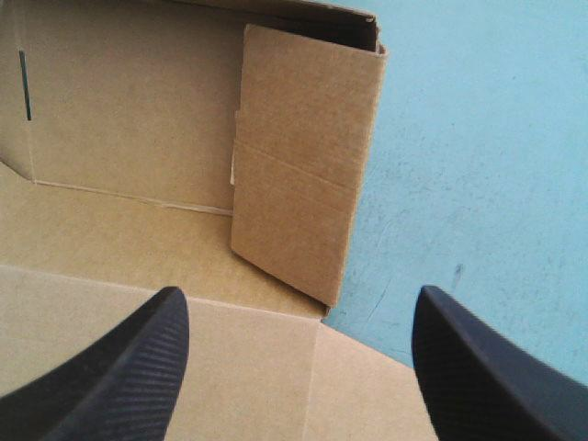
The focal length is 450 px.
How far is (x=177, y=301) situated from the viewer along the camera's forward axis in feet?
0.36

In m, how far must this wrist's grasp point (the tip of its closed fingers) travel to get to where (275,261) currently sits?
0.22

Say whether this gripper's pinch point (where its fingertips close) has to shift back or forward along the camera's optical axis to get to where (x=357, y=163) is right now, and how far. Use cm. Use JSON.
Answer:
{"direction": "forward", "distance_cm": 14.8}

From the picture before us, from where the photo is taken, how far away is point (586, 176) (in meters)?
0.43

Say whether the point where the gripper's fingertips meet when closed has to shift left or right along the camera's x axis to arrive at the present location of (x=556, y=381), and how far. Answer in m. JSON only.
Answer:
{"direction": "right", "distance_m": 0.042}

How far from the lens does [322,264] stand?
312mm

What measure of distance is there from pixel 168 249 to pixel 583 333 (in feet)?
1.17

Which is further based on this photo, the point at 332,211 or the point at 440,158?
the point at 440,158

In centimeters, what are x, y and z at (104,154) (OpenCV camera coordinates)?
(-16.7, -3.9, 40.5)

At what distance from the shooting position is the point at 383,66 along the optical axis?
0.803 feet

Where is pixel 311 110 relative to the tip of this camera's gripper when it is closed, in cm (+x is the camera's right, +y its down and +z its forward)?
(1.0, -8.6, 15.5)

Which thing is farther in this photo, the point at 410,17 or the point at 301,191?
the point at 410,17

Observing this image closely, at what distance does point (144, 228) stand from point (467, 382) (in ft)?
1.16

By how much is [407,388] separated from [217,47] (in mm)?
310

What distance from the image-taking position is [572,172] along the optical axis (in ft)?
1.43

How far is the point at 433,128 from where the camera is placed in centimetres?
44.9

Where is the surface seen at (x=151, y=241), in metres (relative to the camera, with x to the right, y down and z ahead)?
(-0.122, 0.036, 0.393)

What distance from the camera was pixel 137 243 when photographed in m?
0.39

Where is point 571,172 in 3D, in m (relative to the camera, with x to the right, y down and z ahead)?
(0.265, -0.026, 0.436)

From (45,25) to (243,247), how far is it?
23.7cm

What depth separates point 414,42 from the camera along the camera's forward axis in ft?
1.58

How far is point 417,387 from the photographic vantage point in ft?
1.21

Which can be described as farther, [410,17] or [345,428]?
[410,17]

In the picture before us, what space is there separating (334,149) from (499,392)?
0.21 meters

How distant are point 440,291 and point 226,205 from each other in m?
0.31
